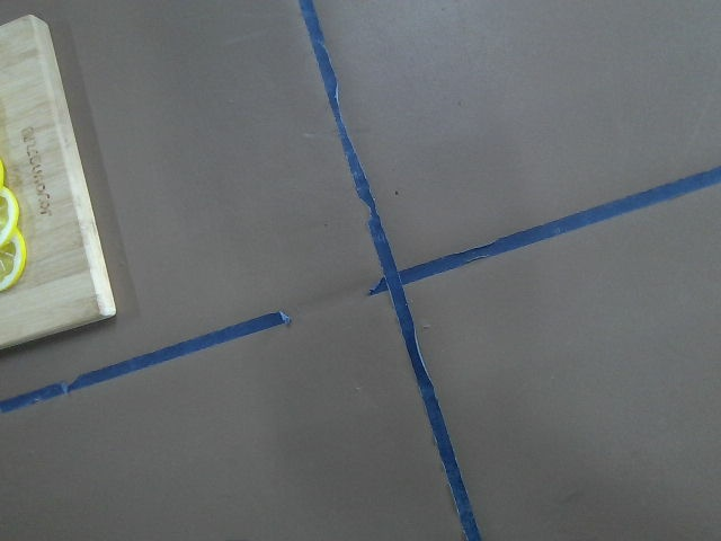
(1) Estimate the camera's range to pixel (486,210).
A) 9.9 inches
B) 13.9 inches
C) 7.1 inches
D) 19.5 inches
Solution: B) 13.9 inches
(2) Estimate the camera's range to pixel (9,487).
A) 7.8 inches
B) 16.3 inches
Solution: B) 16.3 inches
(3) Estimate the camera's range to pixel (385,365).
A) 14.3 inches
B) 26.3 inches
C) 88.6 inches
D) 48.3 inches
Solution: A) 14.3 inches
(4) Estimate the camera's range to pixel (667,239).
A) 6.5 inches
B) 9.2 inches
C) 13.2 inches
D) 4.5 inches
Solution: C) 13.2 inches
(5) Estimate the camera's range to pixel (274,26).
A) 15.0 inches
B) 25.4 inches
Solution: A) 15.0 inches
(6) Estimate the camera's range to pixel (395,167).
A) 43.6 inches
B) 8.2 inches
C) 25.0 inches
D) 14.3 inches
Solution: D) 14.3 inches
